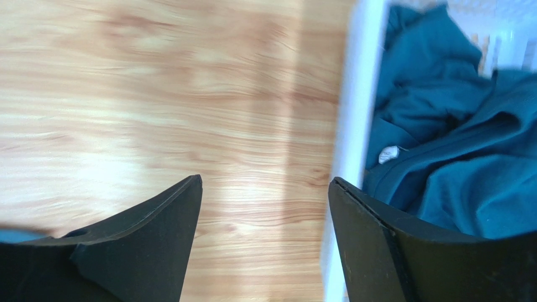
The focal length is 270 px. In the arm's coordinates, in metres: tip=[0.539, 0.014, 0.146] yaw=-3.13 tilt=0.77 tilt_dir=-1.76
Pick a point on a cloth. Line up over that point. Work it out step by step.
Cloth: pixel (455, 115)
Where the gripper would land: (242, 152)
Gap right in the image ≈ 0.170 m
Gap up in the image ≈ 0.035 m
Image right, in the arm's axes = (cos(yaw), sin(yaw)) = (cos(-3.13), sin(-3.13)) = (-1.000, -0.012)
Image up, in the arm's axes = (-sin(yaw), cos(yaw)) = (0.012, -1.000)
Move = gap right × image right + gap up × image up = 0.170 × (-1.000, -0.012) + 0.035 × (0.012, -1.000) = (-0.170, -0.037) m
Target = tip + move = (0.539, 0.014) + (-0.170, -0.037) = (0.369, -0.023) m
Length of the move = √((-0.170)² + (-0.037)²) = 0.174 m
Lined up before the move (within 0.02 m)? 0.174 ≥ 0.02, so no
